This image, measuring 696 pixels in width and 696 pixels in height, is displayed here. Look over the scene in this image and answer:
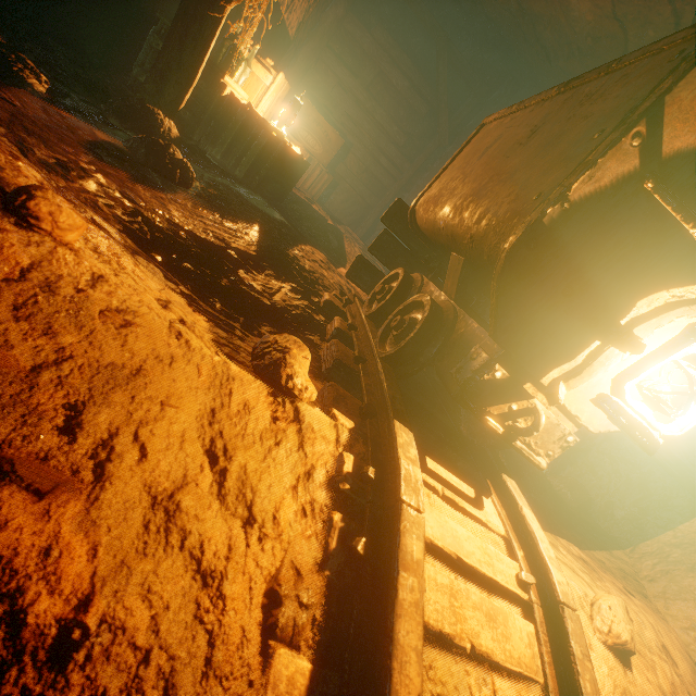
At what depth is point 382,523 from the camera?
882 millimetres

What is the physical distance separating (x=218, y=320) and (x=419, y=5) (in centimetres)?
849

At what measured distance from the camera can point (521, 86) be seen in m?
7.25

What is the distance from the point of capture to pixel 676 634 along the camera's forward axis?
6.45 ft

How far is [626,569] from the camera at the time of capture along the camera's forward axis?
95.3 inches

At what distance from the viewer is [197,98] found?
298cm

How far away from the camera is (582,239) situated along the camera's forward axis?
1.01 meters

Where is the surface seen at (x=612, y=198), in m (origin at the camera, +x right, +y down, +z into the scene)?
(0.73, -0.41, 0.96)

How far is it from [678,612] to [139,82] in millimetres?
5327

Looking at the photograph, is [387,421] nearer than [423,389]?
Yes

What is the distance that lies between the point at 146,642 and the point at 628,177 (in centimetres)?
144

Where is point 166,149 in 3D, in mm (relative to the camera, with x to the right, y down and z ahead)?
(-1039, -1138, 1996)

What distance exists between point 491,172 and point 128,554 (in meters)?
1.74

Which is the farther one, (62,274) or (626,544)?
(626,544)

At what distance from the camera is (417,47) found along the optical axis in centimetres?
747

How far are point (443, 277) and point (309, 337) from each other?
0.98m

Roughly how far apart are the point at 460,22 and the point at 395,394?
30.1 ft

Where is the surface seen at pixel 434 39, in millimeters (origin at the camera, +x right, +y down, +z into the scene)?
(1675, -5973, 6742)

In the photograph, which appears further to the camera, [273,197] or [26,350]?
[273,197]

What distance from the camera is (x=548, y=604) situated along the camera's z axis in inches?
44.3

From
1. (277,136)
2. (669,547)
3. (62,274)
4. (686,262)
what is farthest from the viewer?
(277,136)

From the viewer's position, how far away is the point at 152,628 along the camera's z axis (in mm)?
514

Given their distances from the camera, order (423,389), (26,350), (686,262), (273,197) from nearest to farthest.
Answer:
(26,350)
(686,262)
(423,389)
(273,197)
